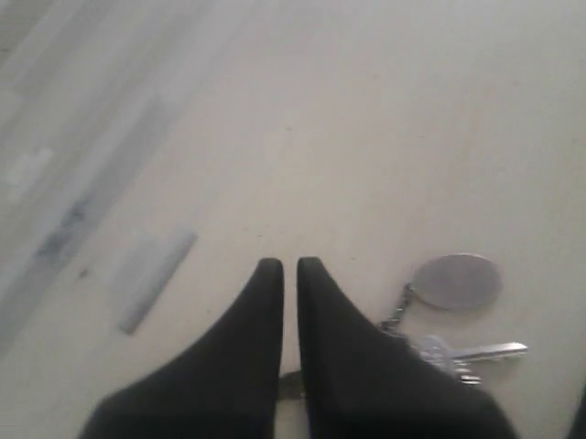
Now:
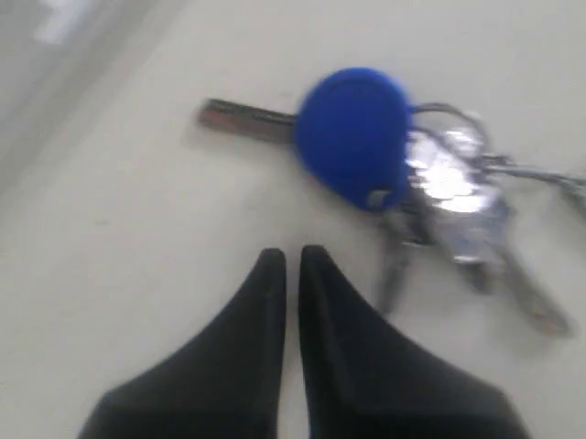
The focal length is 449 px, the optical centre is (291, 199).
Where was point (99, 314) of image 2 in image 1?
[62, 360]
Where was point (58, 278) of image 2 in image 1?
[37, 338]
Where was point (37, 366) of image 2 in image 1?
[18, 398]
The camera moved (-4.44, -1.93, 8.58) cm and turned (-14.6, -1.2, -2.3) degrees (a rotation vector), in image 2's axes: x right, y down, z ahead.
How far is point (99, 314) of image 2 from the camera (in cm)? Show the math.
In image 1: (62, 360)
Lens distortion: small
Without the rotation = (62, 360) rotated by (14.6, 1.2, 2.3) degrees = (82, 230)
Disparity in y = 230 - 314 = -84 px
Pixels from centre = 230 - 199 = 31 px
Depth = (focal length × move down - pixels from centre × move ahead) / disparity = (449 × (-1.93) - 31 × 8.58) / (-84) = (-866.57 - 265.98) / (-84) = -1132.55 / (-84) = 13.5 cm
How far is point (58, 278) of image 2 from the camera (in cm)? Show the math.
In image 1: (37, 338)
Lens distortion: small
Without the rotation = (37, 338) rotated by (14.6, 1.2, 2.3) degrees = (56, 209)
Disparity in y = 209 - 278 = -69 px
Pixels from centre = 209 - 199 = 10 px
Depth = (focal length × move down - pixels from centre × move ahead) / disparity = (449 × (-1.93) - 10 × 8.58) / (-69) = (-866.57 - 85.8) / (-69) = -952.37 / (-69) = 13.8 cm
